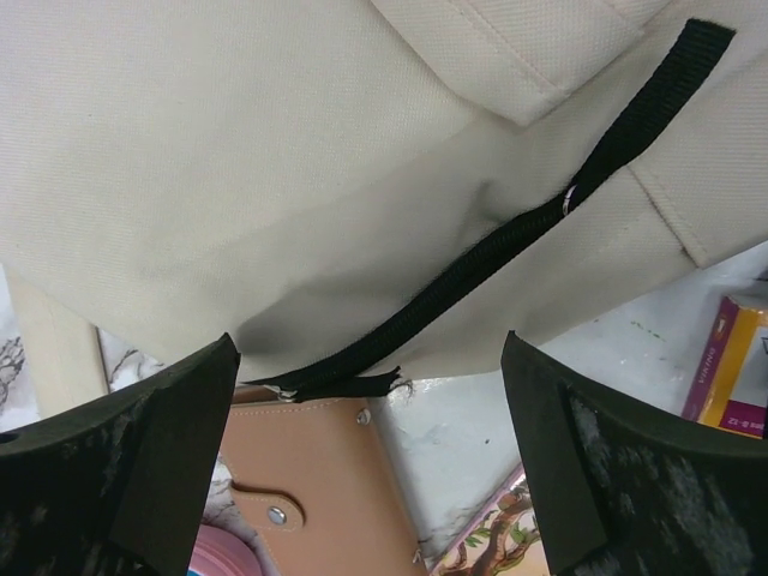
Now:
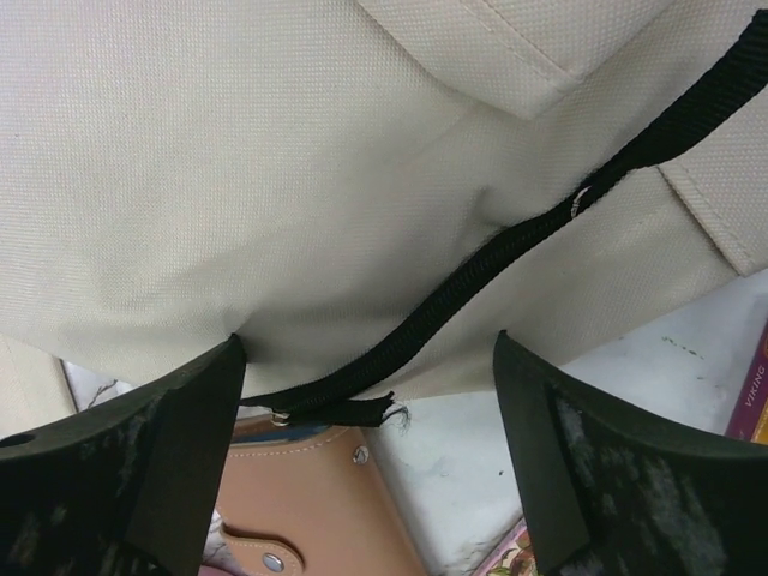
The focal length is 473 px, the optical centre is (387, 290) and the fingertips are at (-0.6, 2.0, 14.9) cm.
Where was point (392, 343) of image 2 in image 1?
[398, 322]
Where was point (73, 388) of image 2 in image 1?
[104, 350]
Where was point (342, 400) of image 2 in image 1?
[349, 376]
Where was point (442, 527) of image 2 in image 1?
[432, 493]
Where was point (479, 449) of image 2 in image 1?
[470, 419]
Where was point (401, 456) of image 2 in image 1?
[400, 423]
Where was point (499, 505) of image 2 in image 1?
[484, 473]
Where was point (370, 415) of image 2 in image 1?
[376, 390]
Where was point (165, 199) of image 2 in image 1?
[204, 179]
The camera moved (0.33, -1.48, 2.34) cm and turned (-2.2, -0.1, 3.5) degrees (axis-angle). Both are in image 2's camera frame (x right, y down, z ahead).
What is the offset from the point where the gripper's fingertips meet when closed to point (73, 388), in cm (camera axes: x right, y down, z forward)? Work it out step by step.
Match in image 1: (104, 350)
Lens distortion: small
With the camera's turn undone = (104, 350) rotated by (2.2, 0.1, -3.5) degrees = (110, 349)
Disparity in y = 349 - 388 = -39 px
Pixels from centre = 349 - 290 = 59 px
Depth = (focal length * move down - pixels from centre * move ahead) / disparity = (473 * (-1.48) - 59 * 2.34) / (-39) = (-700.04 - 138.06) / (-39) = -838.1 / (-39) = 21.5 cm
Right of the camera: about -14.5 cm
Down from the camera: about 4.5 cm
Offset = (right, down, depth) - fingertips = (-14.5, 4.5, 21.5) - (-0.6, 2.0, 14.9) = (-13.9, 2.5, 6.6) cm
If I closed now, would that point be between the fingertips? no
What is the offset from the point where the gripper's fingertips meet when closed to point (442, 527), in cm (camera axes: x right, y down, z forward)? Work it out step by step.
Match in image 1: (432, 493)
Lens distortion: small
With the camera's turn undone = (432, 493) rotated by (2.2, 0.1, -3.5) degrees = (444, 469)
Disparity in y = 469 - 527 = -58 px
Pixels from centre = 469 - 290 = 179 px
Depth = (focal length * move down - pixels from centre * move ahead) / disparity = (473 * (-1.48) - 179 * 2.34) / (-58) = (-700.04 - 418.86) / (-58) = -1118.9 / (-58) = 19.3 cm
Right of the camera = (x - centre x) * depth / focal length = (442 - 387) * 19.3 / 473 = 2.2 cm
Down from the camera = (y - centre y) * depth / focal length = (527 - 290) * 19.3 / 473 = 9.7 cm
Offset = (right, down, depth) - fingertips = (2.2, 9.7, 19.3) - (-0.6, 2.0, 14.9) = (2.8, 7.7, 4.4) cm
If I closed now, would that point be between the fingertips? no
